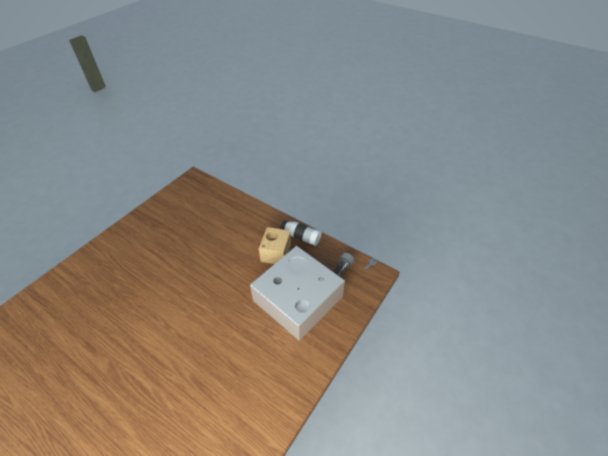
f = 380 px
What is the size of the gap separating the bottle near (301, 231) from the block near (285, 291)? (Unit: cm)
6.4
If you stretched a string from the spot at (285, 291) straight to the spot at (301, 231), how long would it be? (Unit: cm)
21.8
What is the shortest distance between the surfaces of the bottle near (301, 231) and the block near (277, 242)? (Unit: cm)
1.6
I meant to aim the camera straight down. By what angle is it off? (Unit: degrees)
42
